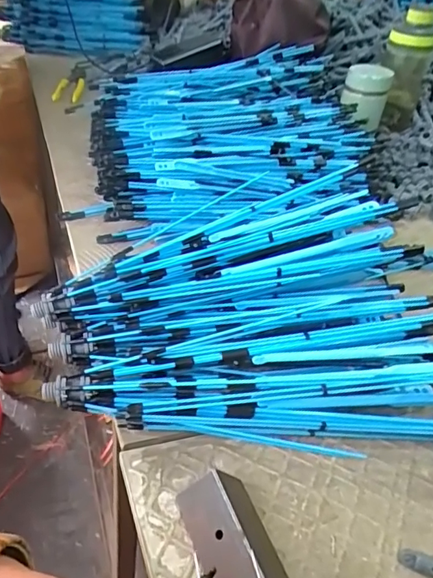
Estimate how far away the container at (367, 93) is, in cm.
77.6
